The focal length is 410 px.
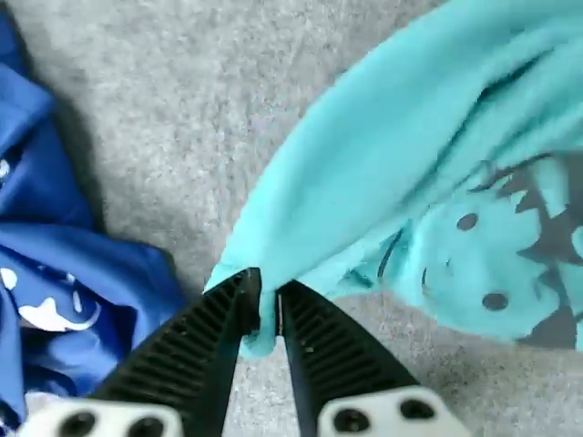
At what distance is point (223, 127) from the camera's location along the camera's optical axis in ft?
0.700

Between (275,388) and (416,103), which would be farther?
(275,388)

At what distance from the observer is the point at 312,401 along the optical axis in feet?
0.264

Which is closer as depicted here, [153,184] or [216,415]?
[216,415]

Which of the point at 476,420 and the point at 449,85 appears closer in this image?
the point at 449,85

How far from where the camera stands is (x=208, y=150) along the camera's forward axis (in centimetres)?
21.8

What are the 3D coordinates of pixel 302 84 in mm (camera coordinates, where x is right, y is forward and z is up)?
(11, 205, 64)

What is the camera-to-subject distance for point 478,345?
0.245 meters

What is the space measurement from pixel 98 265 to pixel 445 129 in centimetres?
16.6

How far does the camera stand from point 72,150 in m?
0.222

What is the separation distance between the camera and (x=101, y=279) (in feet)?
0.644

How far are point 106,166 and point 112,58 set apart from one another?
0.180 ft

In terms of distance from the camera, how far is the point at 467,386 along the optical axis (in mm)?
254

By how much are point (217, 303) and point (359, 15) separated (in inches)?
6.07

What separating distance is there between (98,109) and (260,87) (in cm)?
8.4

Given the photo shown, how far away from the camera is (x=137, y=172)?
0.731ft

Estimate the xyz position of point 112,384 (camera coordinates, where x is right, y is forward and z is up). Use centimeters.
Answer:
(-3.2, 8.1, -3.3)

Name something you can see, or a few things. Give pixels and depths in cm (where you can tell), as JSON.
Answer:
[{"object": "blue shirt", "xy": [55, 272], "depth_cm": 20.2}, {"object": "teal shirt", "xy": [437, 173]}]
